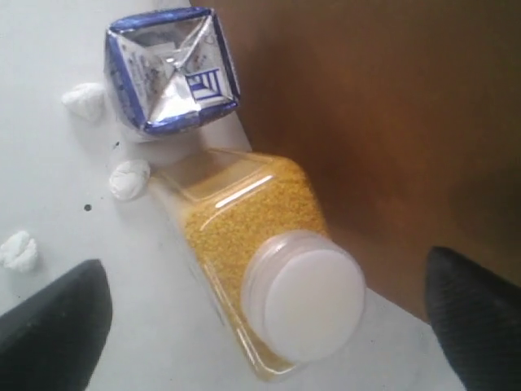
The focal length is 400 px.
Imagine looking back at the camera from the far side of the scene. Would the white fluffy crumb at pixel (x=19, y=250) be on your right or left compared to the yellow bottle at pixel (x=288, y=288)?
Answer:
right
Does reaching the white fluffy crumb at pixel (x=19, y=250) with the camera take a longer move than reaching the yellow bottle at pixel (x=288, y=288)?
Answer:
yes
If a vertical line swept across the image from right to left, which would it hit last: the white fluffy crumb at pixel (x=19, y=250) or the yellow bottle at pixel (x=288, y=288)?
Answer:
the white fluffy crumb
If a depth image from this camera shows near things brighter, would the yellow bottle at pixel (x=288, y=288) appear darker than the white fluffy crumb at pixel (x=19, y=250)?
Answer:
no
